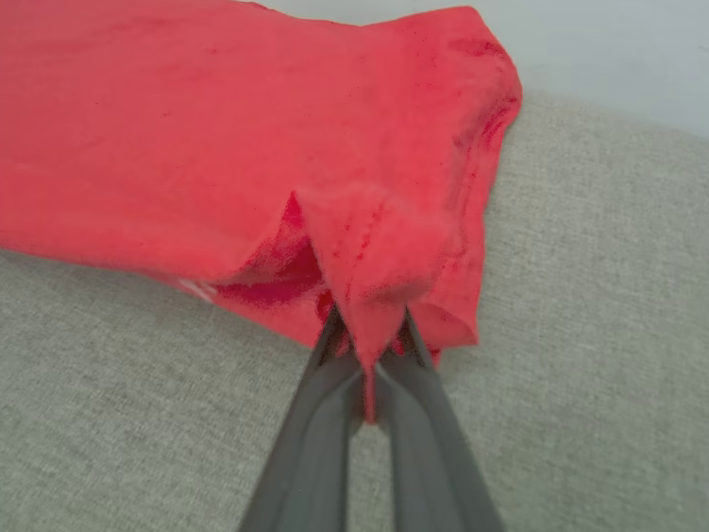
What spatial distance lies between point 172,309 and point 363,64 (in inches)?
6.44

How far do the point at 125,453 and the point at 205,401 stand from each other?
27mm

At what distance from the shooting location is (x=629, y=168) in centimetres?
23.0

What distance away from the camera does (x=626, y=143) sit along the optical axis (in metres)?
0.248

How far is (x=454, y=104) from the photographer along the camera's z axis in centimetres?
22.1

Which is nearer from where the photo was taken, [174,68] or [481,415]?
[481,415]

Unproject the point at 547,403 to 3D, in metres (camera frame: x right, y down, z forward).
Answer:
(0.065, 0.047, 0.154)

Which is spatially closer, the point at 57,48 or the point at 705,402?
the point at 705,402

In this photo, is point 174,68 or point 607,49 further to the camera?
point 607,49

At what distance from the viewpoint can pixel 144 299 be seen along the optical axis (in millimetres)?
169

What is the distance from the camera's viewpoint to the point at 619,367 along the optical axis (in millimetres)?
162

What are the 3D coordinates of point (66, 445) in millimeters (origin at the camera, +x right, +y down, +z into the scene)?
(-88, 55, 139)

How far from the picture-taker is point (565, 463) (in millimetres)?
143

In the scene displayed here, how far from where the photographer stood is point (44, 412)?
5.68 inches

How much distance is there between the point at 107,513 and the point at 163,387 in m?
0.038

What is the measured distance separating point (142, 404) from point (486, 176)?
0.166 meters

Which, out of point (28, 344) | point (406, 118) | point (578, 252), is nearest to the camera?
point (28, 344)

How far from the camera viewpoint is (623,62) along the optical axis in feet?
1.286

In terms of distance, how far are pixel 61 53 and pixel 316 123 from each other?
14.7 centimetres

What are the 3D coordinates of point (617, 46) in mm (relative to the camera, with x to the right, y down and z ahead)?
(223, -186, 384)

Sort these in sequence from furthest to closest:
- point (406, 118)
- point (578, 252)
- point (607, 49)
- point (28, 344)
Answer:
point (607, 49) > point (406, 118) > point (578, 252) > point (28, 344)

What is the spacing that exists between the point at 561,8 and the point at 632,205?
0.253m

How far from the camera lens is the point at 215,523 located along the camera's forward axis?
129 millimetres
